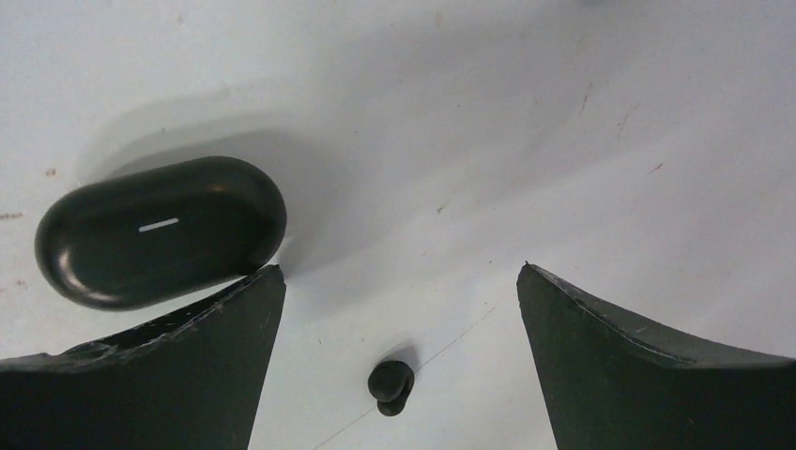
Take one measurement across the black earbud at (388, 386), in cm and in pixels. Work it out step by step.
Physical size ≈ 2.4 cm
Opposite edges: (379, 409), (400, 360)
Size in pixels = sqrt((400 - 379)^2 + (409 - 360)^2) = 53 px
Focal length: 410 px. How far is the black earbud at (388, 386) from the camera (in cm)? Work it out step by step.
Distance from the camera = focal length * physical size / size in pixels = 410 * 2.4 / 53 = 18.6 cm
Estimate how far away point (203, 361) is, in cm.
8.8
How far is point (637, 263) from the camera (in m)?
0.235
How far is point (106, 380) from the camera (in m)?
0.060
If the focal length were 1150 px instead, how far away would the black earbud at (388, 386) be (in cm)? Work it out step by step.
Distance from the camera = focal length * physical size / size in pixels = 1150 * 2.4 / 53 = 52.1 cm
